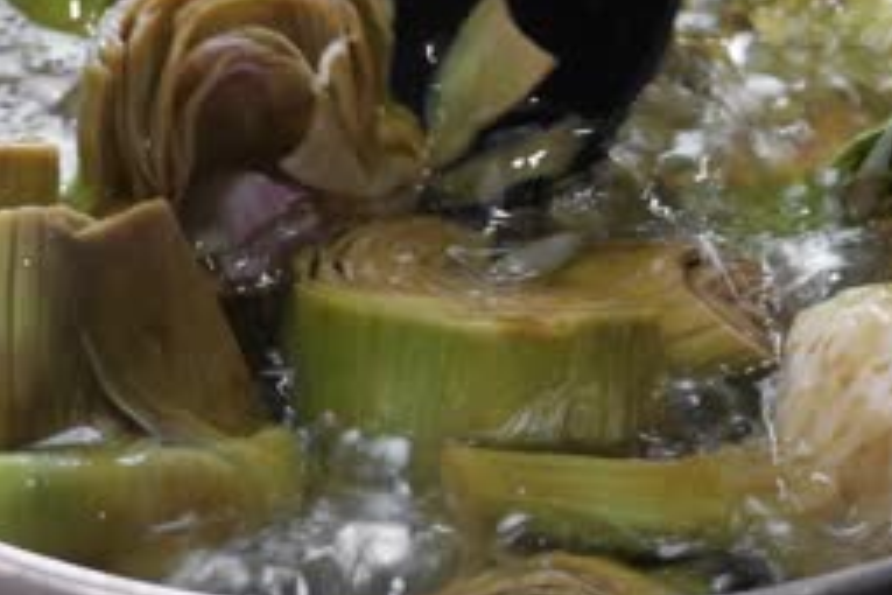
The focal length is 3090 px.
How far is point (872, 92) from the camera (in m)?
0.579
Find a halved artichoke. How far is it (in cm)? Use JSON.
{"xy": [473, 341], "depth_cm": 48.7}
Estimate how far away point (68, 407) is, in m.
0.480
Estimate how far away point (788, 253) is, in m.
0.534
